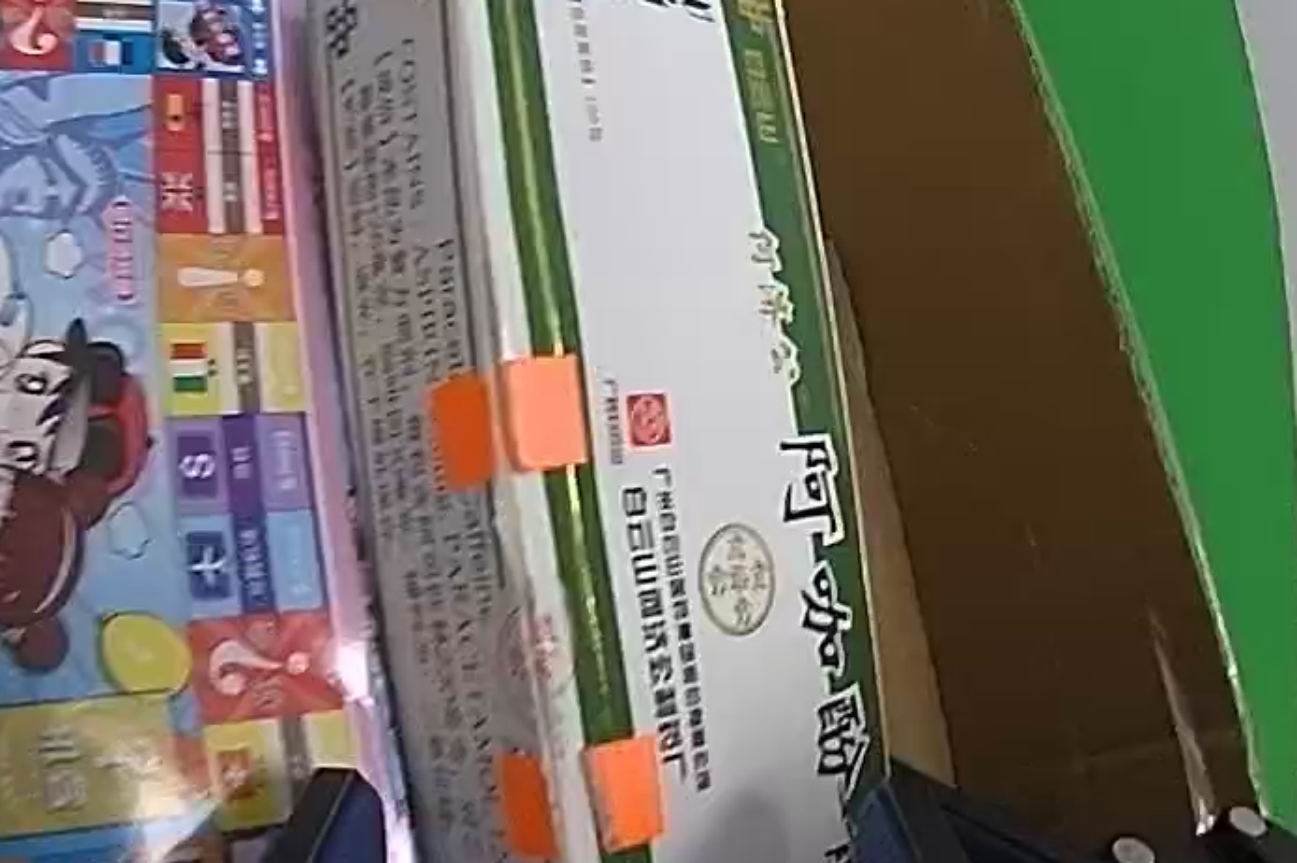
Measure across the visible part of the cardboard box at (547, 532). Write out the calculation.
Real span ≈ 6.4 cm
Opposite edges: (373, 556), (854, 491)
Apparent span = √((854 − 373)² + (556 − 491)²) = 485 px
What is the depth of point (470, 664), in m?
0.13
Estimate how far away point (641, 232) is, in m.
0.14
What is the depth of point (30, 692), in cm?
11.4
